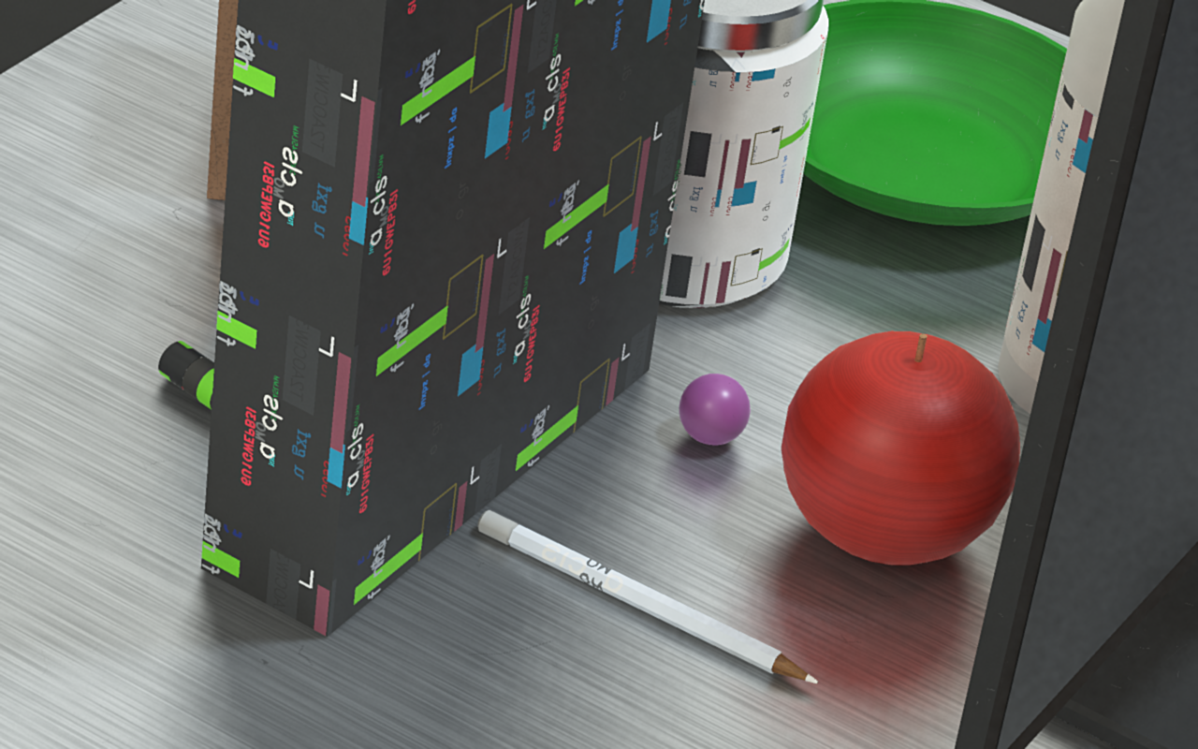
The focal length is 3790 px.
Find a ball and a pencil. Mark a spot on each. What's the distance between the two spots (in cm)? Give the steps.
Ball: at (714, 409), depth ≈ 133.8 cm
Pencil: at (639, 595), depth ≈ 127.3 cm
Gap across the image ≈ 6.8 cm
Depth gap = 133.8 − 127.3 = 6.5 cm
Total distance = √(gap across the image² + depth gap²) = √(6.8² + 6.5²) = 9.4 cm
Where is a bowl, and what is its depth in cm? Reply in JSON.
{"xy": [932, 110], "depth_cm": 154.5}
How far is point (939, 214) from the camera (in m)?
1.445
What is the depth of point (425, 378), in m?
1.229
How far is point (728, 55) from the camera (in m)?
1.353
